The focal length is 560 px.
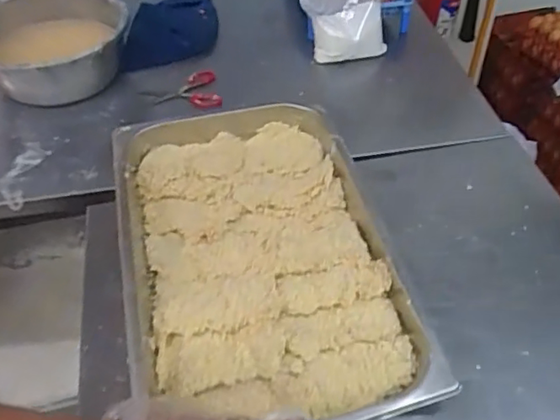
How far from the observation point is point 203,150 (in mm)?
897

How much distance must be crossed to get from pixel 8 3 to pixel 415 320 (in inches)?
39.24

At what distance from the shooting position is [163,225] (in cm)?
80.3

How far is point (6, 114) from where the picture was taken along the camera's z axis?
3.404 ft

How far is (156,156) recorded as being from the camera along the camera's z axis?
0.87 m

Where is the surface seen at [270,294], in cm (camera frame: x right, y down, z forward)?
(-0.9, 9.5, 65.5)

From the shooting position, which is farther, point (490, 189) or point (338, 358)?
point (490, 189)

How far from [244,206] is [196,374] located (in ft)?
0.88

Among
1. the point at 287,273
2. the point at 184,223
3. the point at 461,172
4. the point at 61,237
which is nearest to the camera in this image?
the point at 287,273

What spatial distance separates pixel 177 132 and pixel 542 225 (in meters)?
0.58

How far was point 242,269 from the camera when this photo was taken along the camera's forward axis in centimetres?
74.1

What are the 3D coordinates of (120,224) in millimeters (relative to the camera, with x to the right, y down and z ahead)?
(-200, 17, 752)

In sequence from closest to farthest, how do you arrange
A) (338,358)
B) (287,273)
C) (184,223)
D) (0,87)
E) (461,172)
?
1. (338,358)
2. (287,273)
3. (184,223)
4. (461,172)
5. (0,87)

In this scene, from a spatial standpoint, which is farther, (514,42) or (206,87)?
(514,42)

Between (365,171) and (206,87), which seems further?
(206,87)

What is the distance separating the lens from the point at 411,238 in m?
0.82

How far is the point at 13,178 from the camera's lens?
0.91m

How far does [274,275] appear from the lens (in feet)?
2.31

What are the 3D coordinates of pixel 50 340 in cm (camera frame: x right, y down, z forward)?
(-63.0, 35.7, 168.8)

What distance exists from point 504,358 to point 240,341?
12.39 inches

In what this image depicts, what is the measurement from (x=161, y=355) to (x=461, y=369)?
0.35 meters

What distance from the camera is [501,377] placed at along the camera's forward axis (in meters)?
0.65

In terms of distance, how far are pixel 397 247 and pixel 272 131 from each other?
28.1 cm
